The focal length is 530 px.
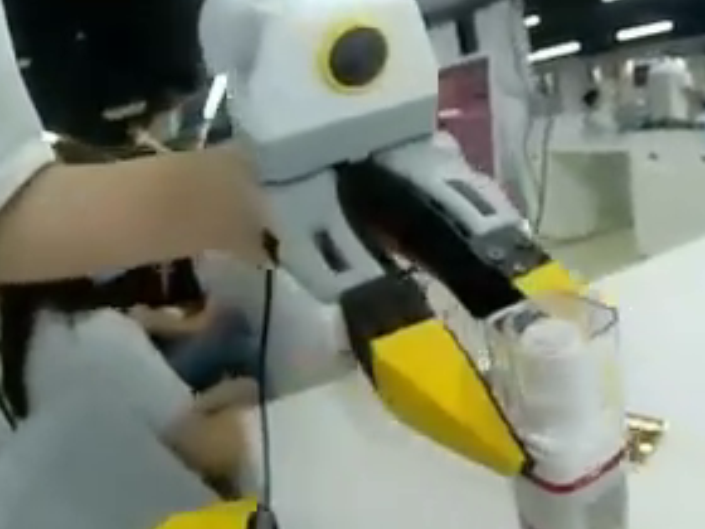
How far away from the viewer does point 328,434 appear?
1.832ft

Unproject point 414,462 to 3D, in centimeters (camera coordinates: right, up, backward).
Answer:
(5.0, -18.2, -46.9)

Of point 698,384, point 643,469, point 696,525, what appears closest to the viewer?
point 696,525

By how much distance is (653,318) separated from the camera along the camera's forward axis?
60.9 cm

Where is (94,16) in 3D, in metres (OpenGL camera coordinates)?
(-2.148, 1.846, -3.507)

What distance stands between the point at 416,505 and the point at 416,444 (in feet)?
0.309

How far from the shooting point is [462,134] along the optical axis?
77.6 cm

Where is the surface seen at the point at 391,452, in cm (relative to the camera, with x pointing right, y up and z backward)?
(3.2, -18.1, -49.8)

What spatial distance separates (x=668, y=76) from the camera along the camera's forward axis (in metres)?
3.898

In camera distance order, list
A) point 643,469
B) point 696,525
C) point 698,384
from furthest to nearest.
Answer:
point 698,384, point 643,469, point 696,525

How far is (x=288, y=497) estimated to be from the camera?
0.463 meters

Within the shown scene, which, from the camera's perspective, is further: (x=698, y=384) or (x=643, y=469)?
(x=698, y=384)

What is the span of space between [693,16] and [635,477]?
5.536 m

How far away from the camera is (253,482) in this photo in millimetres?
504

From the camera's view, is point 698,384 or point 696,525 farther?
point 698,384

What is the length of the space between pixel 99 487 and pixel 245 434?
0.344m

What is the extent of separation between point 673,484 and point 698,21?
5.575 metres

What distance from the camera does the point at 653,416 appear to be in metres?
0.414

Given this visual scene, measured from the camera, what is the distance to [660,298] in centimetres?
66.1

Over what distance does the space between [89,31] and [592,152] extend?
4027 millimetres

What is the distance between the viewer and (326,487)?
1.524 feet

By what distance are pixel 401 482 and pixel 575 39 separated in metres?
5.442
